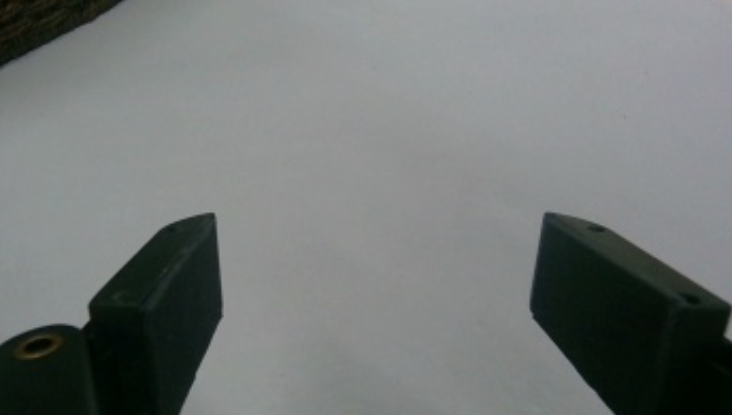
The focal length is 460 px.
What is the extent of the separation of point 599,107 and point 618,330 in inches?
8.05

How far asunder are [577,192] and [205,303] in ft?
0.613

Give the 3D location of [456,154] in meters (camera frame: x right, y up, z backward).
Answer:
(0.045, 0.027, -0.238)

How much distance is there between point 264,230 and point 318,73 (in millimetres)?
113

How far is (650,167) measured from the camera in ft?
0.749

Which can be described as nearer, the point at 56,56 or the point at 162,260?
the point at 162,260

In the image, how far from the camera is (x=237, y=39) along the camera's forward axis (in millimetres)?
303

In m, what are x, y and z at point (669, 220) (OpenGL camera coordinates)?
(0.132, -0.006, -0.211)

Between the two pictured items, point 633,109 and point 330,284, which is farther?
point 633,109

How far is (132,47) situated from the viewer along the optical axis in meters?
0.304

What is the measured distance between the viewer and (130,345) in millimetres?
64

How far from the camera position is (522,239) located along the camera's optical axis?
8.18 inches

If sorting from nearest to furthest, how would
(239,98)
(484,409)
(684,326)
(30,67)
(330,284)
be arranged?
(684,326) → (484,409) → (330,284) → (239,98) → (30,67)

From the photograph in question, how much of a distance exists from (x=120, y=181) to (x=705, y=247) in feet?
0.904

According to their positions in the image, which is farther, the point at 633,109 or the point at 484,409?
the point at 633,109

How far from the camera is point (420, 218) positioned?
0.709 feet

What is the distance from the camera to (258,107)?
0.868 feet

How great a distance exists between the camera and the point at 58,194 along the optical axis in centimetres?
23.3

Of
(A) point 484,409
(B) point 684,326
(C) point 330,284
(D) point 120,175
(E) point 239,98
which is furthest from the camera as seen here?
(E) point 239,98

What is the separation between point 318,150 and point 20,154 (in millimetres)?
173

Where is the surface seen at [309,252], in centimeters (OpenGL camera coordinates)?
(-2.6, -2.0, -20.8)

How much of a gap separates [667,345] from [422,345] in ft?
0.389

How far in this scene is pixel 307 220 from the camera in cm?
21.8
